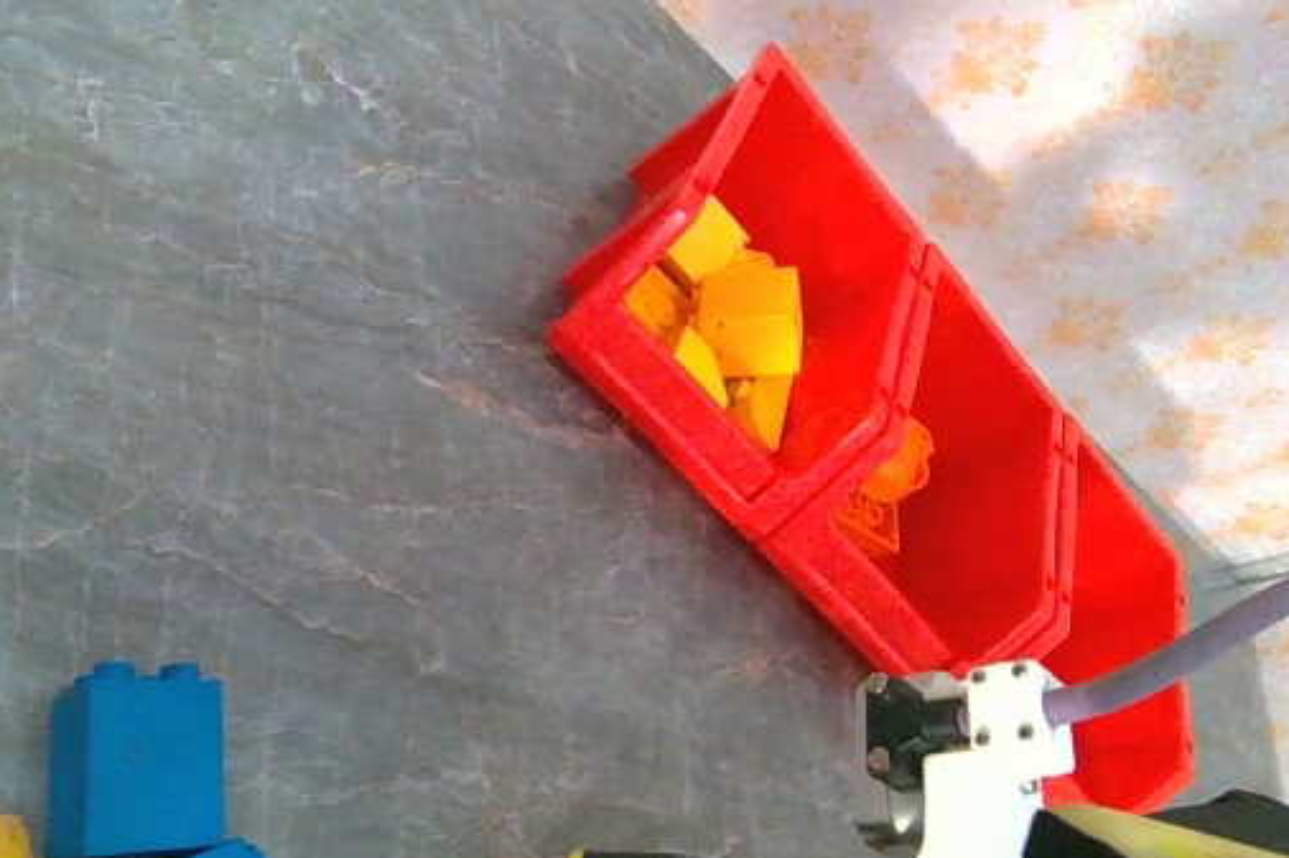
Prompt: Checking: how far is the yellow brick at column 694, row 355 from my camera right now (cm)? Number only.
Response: 40.1

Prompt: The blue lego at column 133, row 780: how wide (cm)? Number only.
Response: 4.0

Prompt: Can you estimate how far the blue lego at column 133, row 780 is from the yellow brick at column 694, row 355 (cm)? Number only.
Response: 26.6

